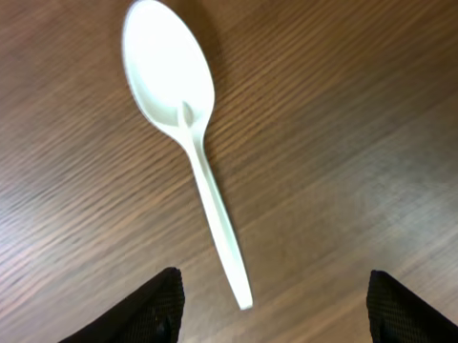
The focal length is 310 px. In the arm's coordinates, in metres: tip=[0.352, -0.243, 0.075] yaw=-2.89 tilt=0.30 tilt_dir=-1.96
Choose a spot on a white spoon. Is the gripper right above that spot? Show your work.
White spoon: at (164, 61)
Where the gripper would land: (248, 205)
Gap right in the image ~ -0.040 m
Gap up in the image ~ 0.074 m
Image right, in the arm's axes = (cos(yaw), sin(yaw)) = (cos(-2.89), sin(-2.89)) = (-0.969, -0.249)
Image up, in the arm's axes = (-sin(yaw), cos(yaw)) = (0.249, -0.969)
Move = gap right * image right + gap up * image up = -0.040 * (-0.969, -0.249) + 0.074 * (0.249, -0.969) = (0.057, -0.062) m
Target = tip + move = (0.352, -0.243) + (0.057, -0.062) = (0.409, -0.305) m
Length of the move = sqrt(0.057**2 + (-0.062)**2) = 0.084 m
Lined up (within 0.02 m)? 0.084 >= 0.02, so no
